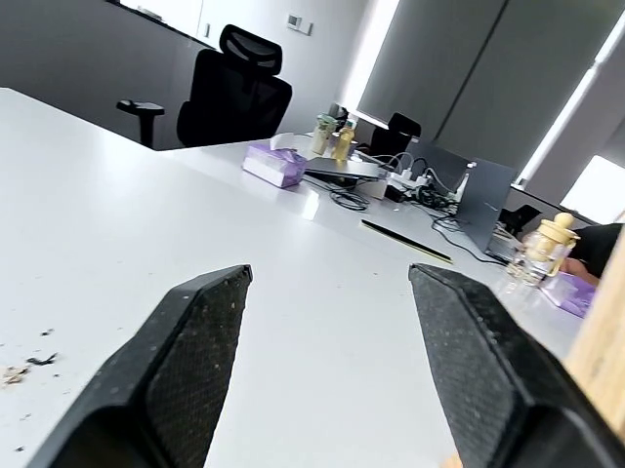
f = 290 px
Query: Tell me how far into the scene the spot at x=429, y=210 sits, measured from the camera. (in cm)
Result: 110.1
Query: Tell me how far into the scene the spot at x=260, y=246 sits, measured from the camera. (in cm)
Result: 37.3
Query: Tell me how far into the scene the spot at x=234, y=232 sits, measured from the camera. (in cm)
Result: 37.6
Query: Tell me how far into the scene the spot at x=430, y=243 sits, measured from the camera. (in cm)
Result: 71.2
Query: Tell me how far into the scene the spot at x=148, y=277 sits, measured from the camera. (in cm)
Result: 25.0
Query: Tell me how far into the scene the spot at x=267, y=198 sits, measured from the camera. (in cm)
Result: 53.9
